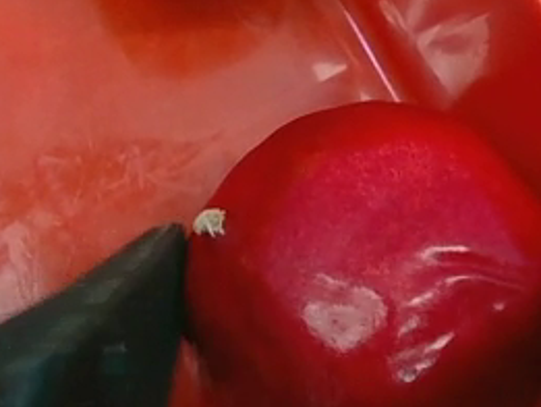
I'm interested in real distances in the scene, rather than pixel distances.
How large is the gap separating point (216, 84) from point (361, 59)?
0.036 meters

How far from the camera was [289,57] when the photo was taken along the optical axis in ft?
0.660

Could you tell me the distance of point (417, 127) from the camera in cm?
13.0

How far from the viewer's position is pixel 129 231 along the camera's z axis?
0.195m

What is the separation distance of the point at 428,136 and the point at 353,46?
7.9cm

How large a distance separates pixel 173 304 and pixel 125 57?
84mm

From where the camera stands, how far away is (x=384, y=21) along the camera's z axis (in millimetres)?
191

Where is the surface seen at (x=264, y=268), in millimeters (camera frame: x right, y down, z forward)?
(0, 9, 120)

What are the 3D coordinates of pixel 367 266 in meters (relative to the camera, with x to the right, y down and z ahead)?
(0.014, 0.009, 0.116)

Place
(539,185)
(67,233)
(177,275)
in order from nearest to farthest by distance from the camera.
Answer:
(177,275)
(539,185)
(67,233)

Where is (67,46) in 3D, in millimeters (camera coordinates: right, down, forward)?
(-47, -37, 198)

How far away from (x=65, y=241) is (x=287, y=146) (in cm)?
8.0

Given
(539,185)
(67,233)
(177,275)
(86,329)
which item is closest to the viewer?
(86,329)

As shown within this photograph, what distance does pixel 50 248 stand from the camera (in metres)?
0.193

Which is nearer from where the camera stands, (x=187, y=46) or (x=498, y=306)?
(x=498, y=306)

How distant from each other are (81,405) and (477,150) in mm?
70

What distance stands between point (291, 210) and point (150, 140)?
0.272 feet

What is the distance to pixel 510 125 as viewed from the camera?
163 mm

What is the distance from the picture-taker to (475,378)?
0.378 ft

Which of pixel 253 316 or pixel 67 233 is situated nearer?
pixel 253 316

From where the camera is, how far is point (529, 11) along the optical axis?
13.5 centimetres

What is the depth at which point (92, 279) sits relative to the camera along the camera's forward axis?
124 millimetres
